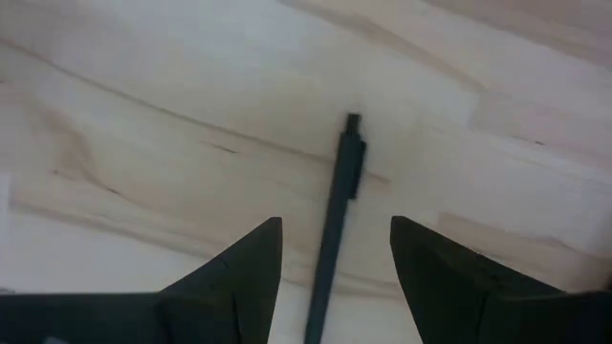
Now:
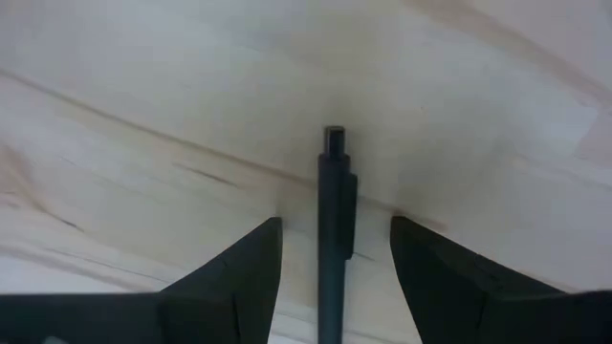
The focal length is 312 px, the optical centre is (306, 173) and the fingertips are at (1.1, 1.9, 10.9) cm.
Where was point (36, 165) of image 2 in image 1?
[93, 145]
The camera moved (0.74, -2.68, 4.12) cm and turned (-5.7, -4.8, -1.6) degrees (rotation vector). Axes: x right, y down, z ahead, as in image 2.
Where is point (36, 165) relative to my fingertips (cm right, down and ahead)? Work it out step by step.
Same point in image 1: (93, 145)
Lens distortion: small
Without the rotation = (93, 145) rotated by (5.7, 4.8, 1.6) degrees = (128, 110)
Disparity in x = 128 − 36 = 92 px
Pixels from centre = 128 − 306 = -178 px
Depth = (focal length × move right − pixels from centre × move ahead) / disparity = (312 × 0.74 − (-178) × 4.12) / 92 = (230.88 − (-733.36)) / 92 = 964.24 / 92 = 10.5 cm
Right of the camera = (x − centre x) × depth / focal length = (36 − 306) × 10.5 / 312 = -9.1 cm
Down from the camera = (y − centre y) × depth / focal length = (165 − 173) × 10.5 / 312 = -0.3 cm
Offset = (right, down, depth) − fingertips = (-9.1, -0.3, 10.5) − (1.1, 1.9, 10.9) = (-10.2, -2.2, -0.4) cm
Between the fingers? no
